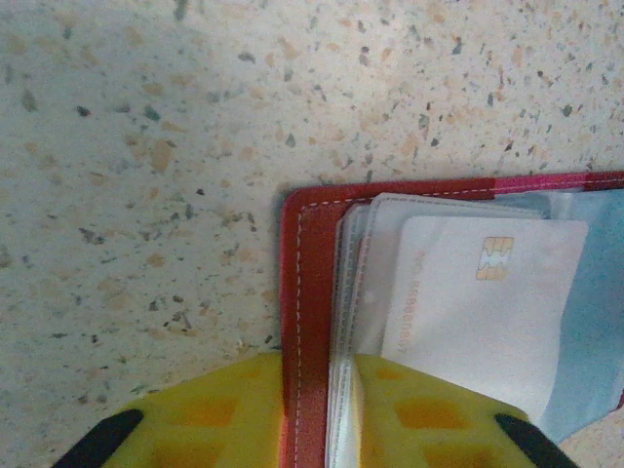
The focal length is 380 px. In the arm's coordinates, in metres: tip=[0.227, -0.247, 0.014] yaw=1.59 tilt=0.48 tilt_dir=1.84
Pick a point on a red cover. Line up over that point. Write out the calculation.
Red cover: at (313, 210)
Where the gripper would land: (317, 372)
Offset right in the picture ≈ 0.001 m
Offset up in the picture ≈ 0.041 m
Picture right, in the arm's axes = (cos(yaw), sin(yaw)) = (cos(1.59), sin(1.59)) = (-0.019, 1.000)
Picture up, in the arm's axes = (-sin(yaw), cos(yaw)) = (-1.000, -0.019)
Move = offset right × picture right + offset up × picture up = 0.001 × (-0.019, 1.000) + 0.041 × (-1.000, -0.019) = (-0.041, 0.000) m
Goal = tip + move = (0.227, -0.247) + (-0.041, 0.000) = (0.186, -0.247) m
Length of the move = √((-0.041)² + 0.000²) = 0.041 m
Lined up before the move (within 0.02 m)? 0.041 ≥ 0.02, so no
